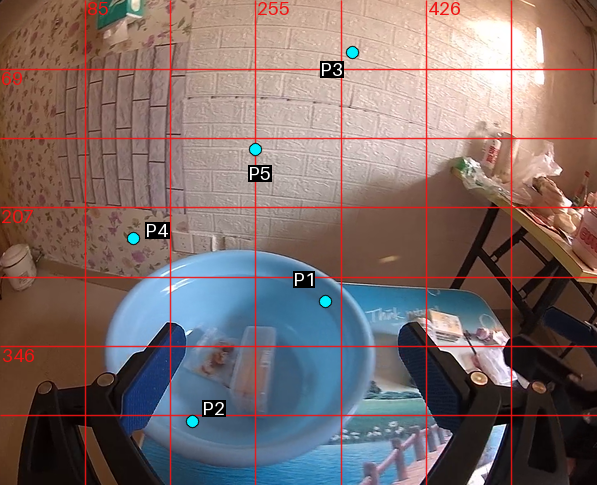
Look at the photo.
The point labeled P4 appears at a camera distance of 891 mm.
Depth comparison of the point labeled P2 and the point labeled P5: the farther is the point labeled P5.
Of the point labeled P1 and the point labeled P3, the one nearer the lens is the point labeled P1.
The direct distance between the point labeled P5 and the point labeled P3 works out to 420 mm.
